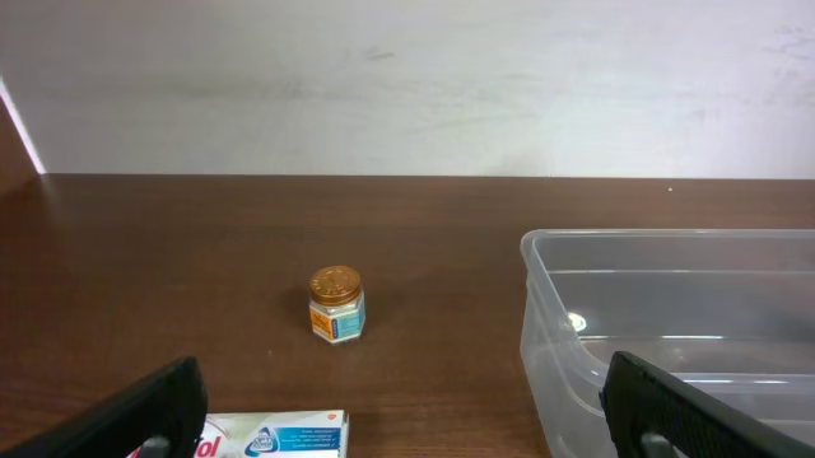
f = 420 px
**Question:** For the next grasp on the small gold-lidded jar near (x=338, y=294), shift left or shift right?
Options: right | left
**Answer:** left

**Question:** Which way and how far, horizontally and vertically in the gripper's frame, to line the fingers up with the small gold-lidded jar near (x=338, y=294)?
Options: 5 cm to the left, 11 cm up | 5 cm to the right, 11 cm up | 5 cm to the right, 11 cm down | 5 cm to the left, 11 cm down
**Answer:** 5 cm to the left, 11 cm down

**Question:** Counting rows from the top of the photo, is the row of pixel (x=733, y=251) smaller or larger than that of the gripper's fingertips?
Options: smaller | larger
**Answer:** smaller

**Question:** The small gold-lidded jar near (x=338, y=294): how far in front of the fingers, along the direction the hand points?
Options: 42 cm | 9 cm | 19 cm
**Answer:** 19 cm

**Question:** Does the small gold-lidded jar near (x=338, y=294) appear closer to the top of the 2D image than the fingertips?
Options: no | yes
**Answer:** yes

